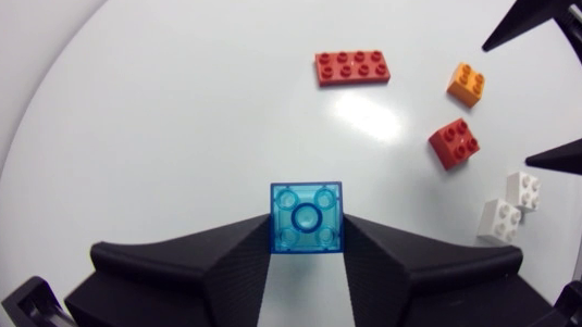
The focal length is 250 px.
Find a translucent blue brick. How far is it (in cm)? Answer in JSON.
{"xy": [306, 201], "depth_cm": 10.3}
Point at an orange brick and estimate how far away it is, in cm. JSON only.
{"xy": [467, 82], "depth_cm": 18.4}
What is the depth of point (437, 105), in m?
0.200
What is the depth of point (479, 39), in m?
0.233
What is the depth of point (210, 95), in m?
0.206
